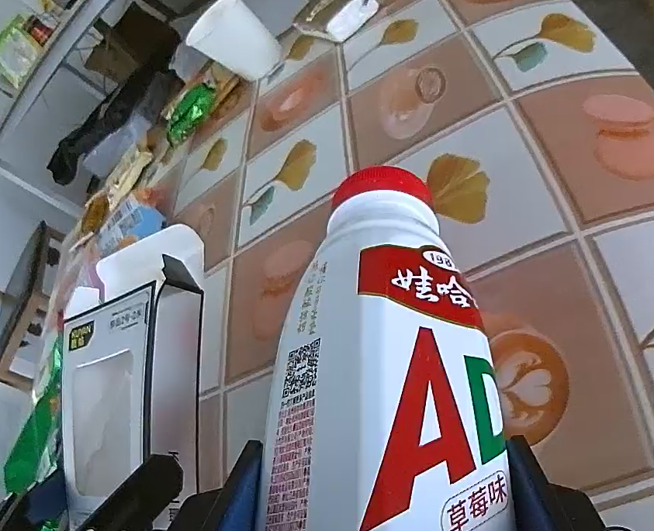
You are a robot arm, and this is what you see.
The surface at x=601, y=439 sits 127 millimetres from the camera.
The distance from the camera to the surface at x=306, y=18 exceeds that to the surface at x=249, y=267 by 110 millimetres.
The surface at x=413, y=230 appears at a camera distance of 129 millimetres.
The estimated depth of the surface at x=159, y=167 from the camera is 538 millimetres.
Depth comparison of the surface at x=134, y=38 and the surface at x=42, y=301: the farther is the surface at x=134, y=38.
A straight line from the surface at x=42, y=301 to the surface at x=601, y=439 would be 1382 millimetres long.
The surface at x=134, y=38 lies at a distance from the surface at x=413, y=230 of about 2048 millimetres.
